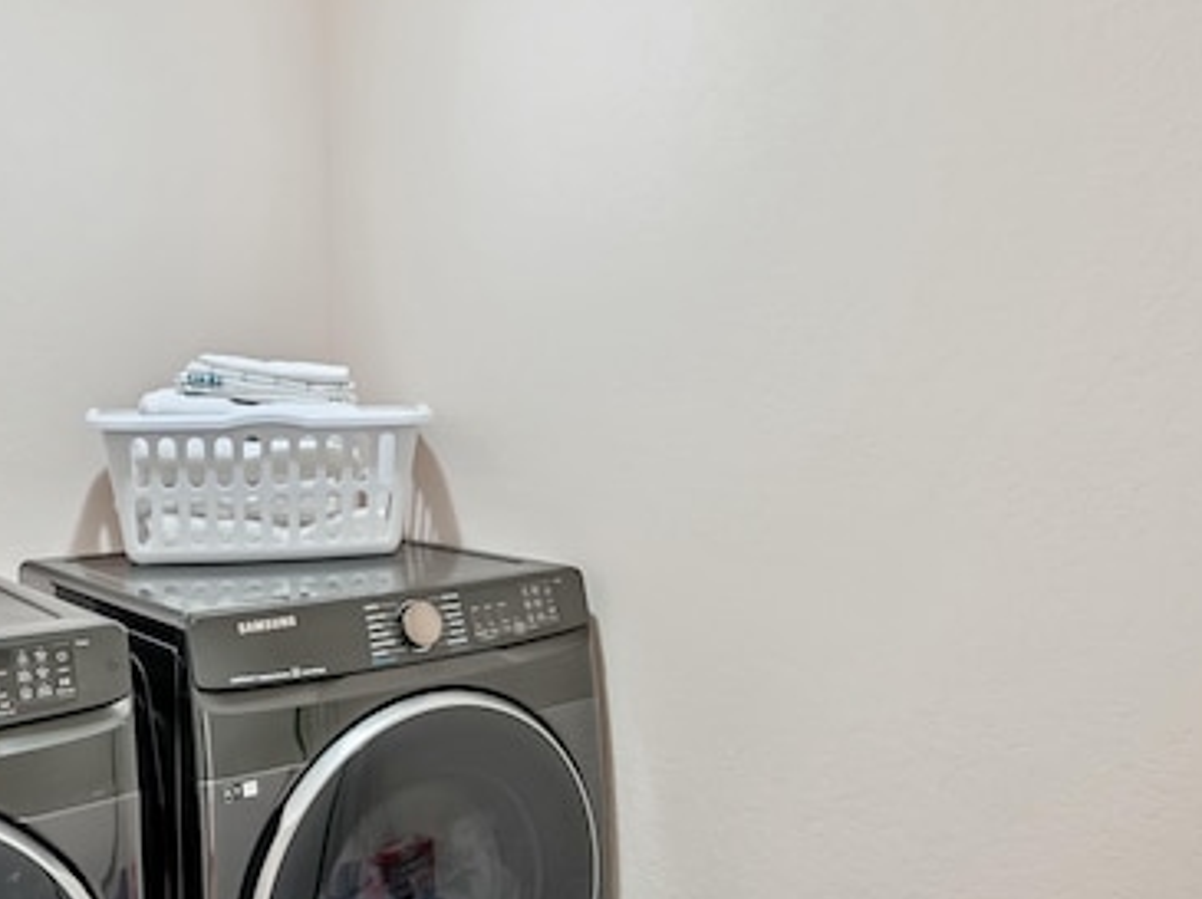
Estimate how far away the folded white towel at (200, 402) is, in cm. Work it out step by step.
Edge pixels: (137, 405), (247, 405)
Physical size ≈ 17.7 cm
Size in pixels = 247 - 137 = 110 px
Focal length ≈ 1240 px
Distance = focal length * physical size / size in pixels = 1240 * 17.7 / 110 = 199.5 cm
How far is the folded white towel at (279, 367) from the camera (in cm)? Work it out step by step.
Edge pixels: (187, 363), (351, 377)
Physical size ≈ 27.5 cm
Size in pixels = sqrt((351 - 187)^2 + (377 - 363)^2) = 165 px
Distance = focal length * physical size / size in pixels = 1240 * 27.5 / 165 = 206.7 cm
